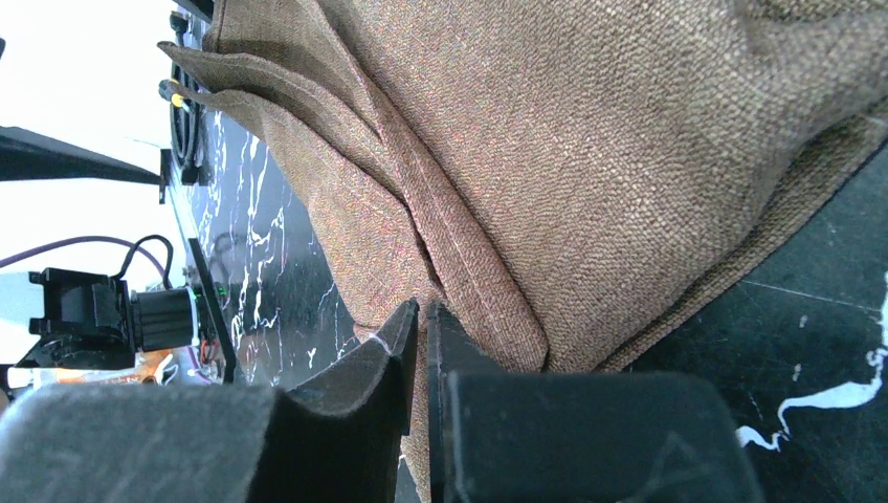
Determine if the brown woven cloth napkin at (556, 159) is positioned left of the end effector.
no
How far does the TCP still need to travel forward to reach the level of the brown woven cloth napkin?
0.7 cm
